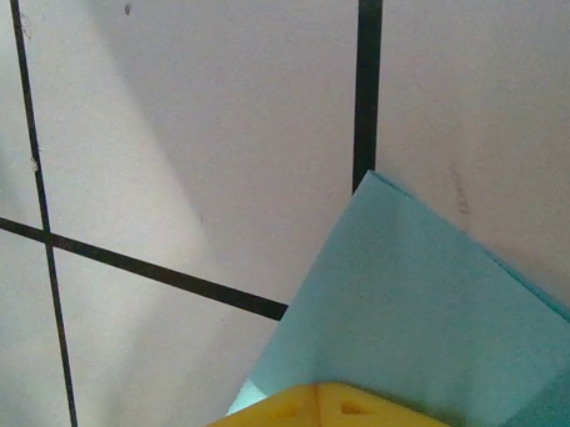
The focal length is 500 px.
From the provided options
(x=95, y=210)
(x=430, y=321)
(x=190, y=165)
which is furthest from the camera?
(x=95, y=210)

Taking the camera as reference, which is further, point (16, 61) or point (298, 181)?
point (16, 61)

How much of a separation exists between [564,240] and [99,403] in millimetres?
133

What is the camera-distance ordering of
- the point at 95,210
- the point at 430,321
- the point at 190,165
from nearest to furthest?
the point at 430,321
the point at 190,165
the point at 95,210

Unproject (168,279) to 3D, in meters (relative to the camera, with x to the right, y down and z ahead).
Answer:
(-0.026, 0.015, 0.113)

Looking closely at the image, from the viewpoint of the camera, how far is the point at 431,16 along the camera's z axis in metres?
0.067

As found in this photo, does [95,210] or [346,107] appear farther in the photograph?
[95,210]

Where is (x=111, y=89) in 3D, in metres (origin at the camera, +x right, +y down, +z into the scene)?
(-0.038, -0.027, 0.111)

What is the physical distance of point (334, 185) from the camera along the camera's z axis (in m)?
0.081

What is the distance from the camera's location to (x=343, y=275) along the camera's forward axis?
0.083m

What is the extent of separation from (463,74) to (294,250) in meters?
0.041

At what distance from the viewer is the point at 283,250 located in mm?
91

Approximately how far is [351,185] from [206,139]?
1.28 inches

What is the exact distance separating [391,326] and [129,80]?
0.074 m

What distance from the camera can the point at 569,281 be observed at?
0.205ft

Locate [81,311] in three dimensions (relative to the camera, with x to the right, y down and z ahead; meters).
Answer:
(-0.057, 0.027, 0.139)

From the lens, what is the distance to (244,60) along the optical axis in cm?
8.7

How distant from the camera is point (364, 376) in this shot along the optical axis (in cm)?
8.3

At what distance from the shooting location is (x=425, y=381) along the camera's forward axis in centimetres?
7.7

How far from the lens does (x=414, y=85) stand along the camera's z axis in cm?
7.0

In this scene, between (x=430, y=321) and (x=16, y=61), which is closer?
(x=430, y=321)

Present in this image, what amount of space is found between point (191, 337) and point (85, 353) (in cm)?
5.0

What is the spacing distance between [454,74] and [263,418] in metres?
0.058
